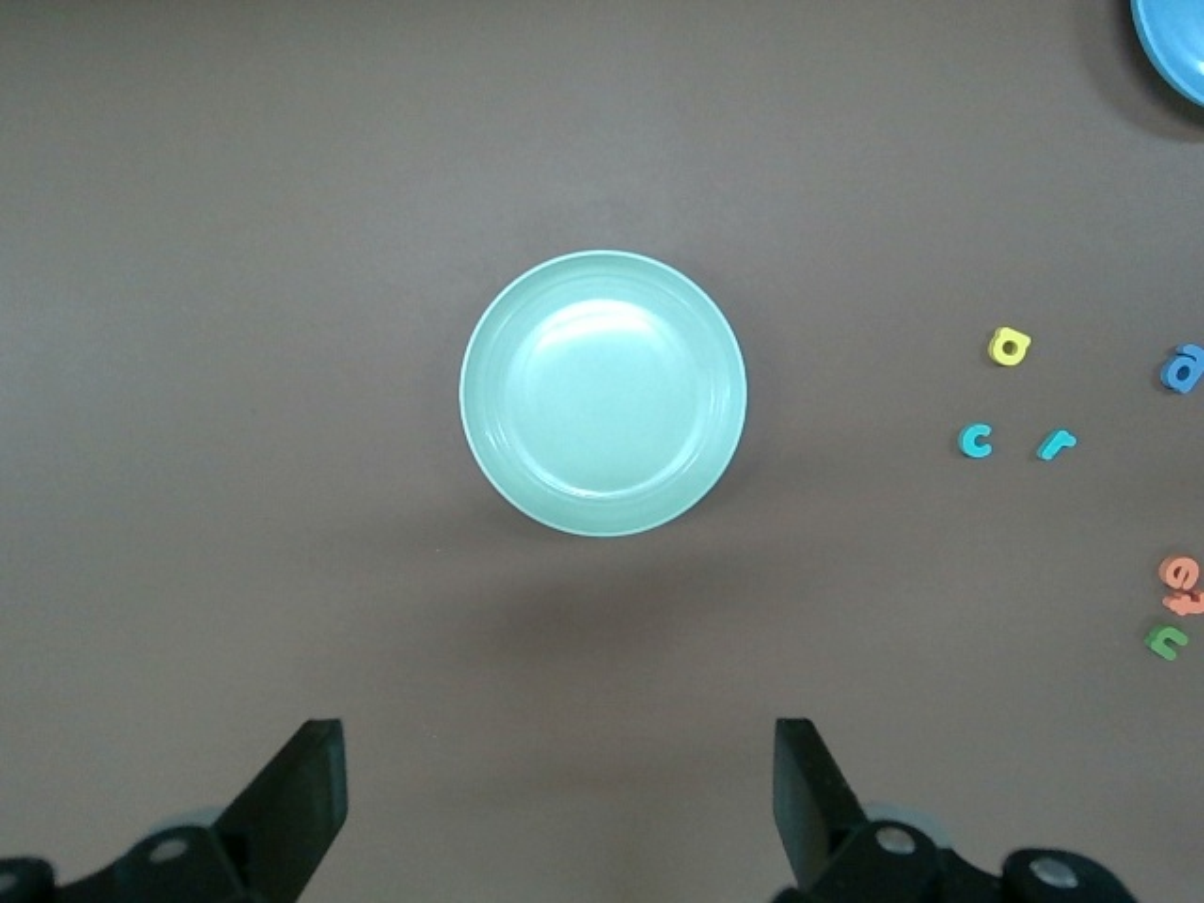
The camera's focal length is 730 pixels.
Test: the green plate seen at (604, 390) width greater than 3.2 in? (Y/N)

Y

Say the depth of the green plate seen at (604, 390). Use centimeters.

51.7 cm

